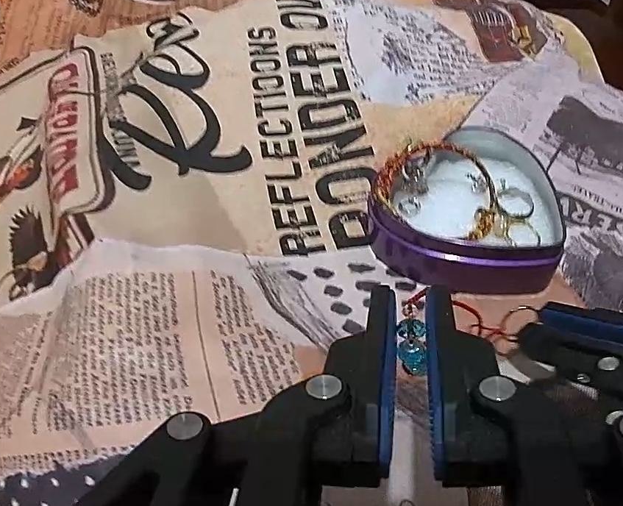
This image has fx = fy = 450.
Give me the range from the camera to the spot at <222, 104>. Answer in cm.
approx. 29.7 centimeters
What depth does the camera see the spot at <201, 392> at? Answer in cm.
approx. 16.0 centimeters
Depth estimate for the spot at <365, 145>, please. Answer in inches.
approx. 11.0 inches
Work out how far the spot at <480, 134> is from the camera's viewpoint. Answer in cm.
approx. 24.6 centimeters
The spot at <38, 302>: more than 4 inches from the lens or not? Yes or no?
yes
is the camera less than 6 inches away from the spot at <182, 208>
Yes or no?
no
